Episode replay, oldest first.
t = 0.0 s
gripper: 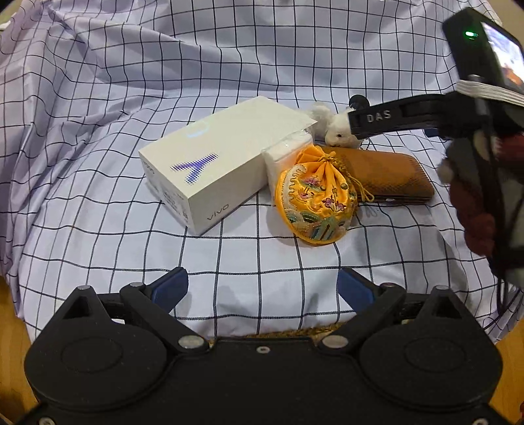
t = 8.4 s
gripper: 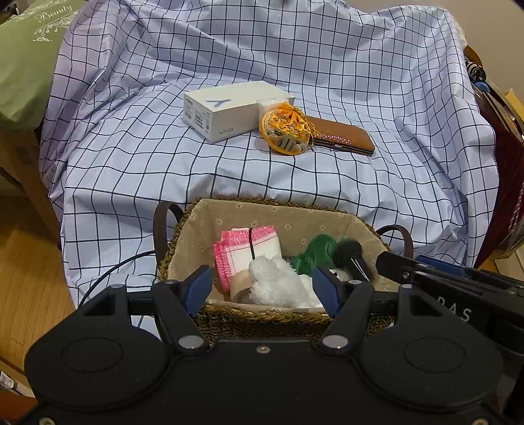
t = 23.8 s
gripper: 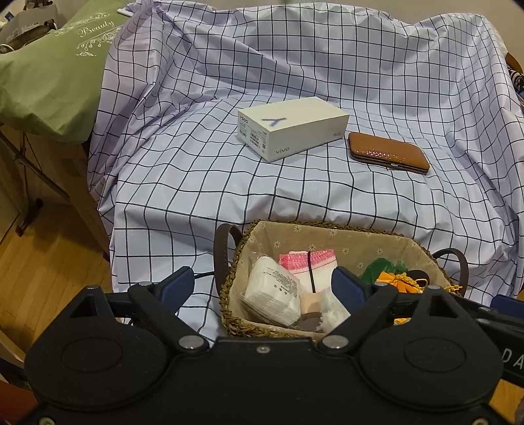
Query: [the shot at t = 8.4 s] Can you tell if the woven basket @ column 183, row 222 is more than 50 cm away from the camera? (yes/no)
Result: No.
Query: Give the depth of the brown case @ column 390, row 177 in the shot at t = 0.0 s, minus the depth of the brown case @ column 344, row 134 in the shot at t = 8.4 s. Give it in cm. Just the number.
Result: -14.5
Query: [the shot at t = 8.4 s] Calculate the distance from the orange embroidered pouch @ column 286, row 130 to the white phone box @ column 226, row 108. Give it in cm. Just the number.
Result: 9.4
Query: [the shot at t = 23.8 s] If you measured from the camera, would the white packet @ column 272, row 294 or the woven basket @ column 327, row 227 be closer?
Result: white packet
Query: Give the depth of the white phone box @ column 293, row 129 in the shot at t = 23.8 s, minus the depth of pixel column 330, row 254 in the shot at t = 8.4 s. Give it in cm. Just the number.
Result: 6.0
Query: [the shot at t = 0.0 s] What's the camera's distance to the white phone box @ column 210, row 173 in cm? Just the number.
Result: 19.7
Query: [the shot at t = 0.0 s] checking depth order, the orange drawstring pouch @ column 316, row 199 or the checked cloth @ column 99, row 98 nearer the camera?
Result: orange drawstring pouch
